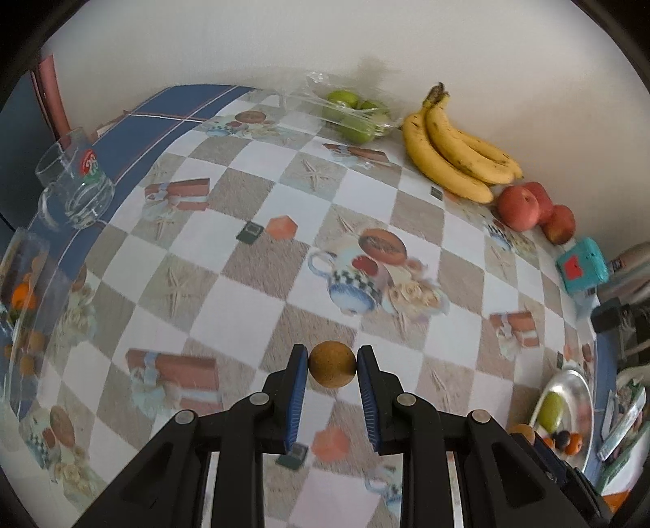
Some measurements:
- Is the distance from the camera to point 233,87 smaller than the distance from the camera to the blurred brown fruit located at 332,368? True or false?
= False.
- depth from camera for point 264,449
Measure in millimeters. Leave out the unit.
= 64
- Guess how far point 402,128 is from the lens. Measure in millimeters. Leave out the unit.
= 287
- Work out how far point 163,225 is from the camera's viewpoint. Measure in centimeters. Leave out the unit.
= 21.5
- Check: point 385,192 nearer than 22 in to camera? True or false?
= True.
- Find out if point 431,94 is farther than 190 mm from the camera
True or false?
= True.
